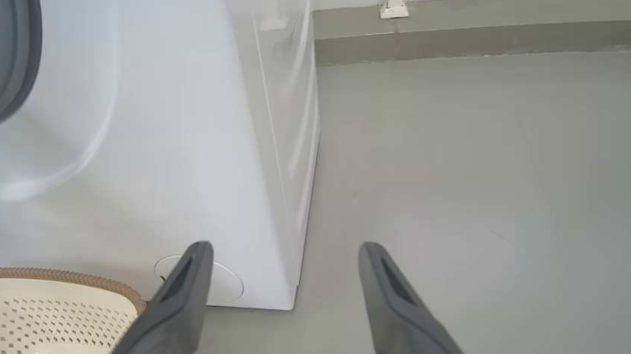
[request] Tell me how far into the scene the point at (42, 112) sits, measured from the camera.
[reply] 11.9 inches
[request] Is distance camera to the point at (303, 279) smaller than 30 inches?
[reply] yes
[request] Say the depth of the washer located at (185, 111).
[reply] 10.7 inches
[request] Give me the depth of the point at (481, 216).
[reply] 23.3 inches
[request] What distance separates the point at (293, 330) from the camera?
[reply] 17.9 inches
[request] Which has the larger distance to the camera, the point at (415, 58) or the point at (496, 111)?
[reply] the point at (415, 58)
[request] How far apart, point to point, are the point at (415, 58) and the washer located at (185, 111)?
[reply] 34.2 inches
